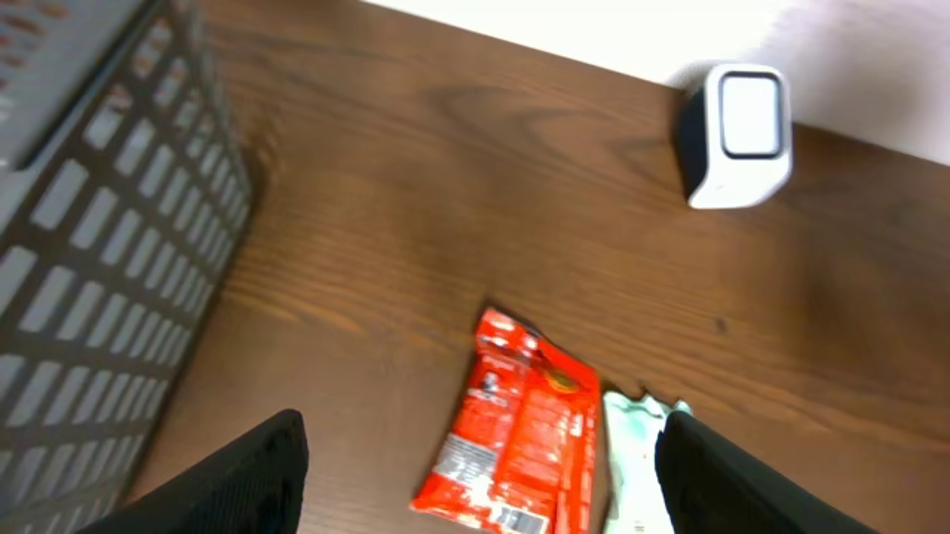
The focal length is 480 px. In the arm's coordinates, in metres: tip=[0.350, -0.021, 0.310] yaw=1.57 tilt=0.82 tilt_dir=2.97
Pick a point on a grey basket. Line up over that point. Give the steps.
Grey basket: pixel (126, 186)
Spot straight below the gripper: (403, 441)
Error right in the image ≈ -0.136 m
Error up in the image ≈ 0.103 m
Image right, in the arm's axes = (cos(yaw), sin(yaw)) = (cos(1.57), sin(1.57)) = (0.001, 1.000)
Image up, in the arm's axes = (-sin(yaw), cos(yaw)) = (-1.000, 0.001)
Move = error right × image right + error up × image up = -0.136 × (0.001, 1.000) + 0.103 × (-1.000, 0.001) = (-0.103, -0.136) m
Goal = tip + move = (0.350, -0.021) + (-0.103, -0.136) = (0.247, -0.157) m
Length of the move = √((-0.103)² + (-0.136)²) = 0.171 m
Lined up before moving (within 0.02 m)? 0.171 ≥ 0.02, so no
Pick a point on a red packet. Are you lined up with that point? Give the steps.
Red packet: pixel (509, 482)
Spot straight below the gripper: (403, 441)
Error right in the image ≈ 0.080 m
Error up in the image ≈ -0.028 m
Image right, in the arm's axes = (cos(yaw), sin(yaw)) = (cos(1.57), sin(1.57)) = (0.001, 1.000)
Image up, in the arm's axes = (-sin(yaw), cos(yaw)) = (-1.000, 0.001)
Move = error right × image right + error up × image up = 0.080 × (0.001, 1.000) + (-0.028) × (-1.000, 0.001) = (0.028, 0.080) m
Goal = tip + move = (0.350, -0.021) + (0.028, 0.080) = (0.378, 0.059) m
Length of the move = √(0.028² + 0.080²) = 0.085 m
Lined up (within 0.02 m)? 0.085 ≥ 0.02, so no
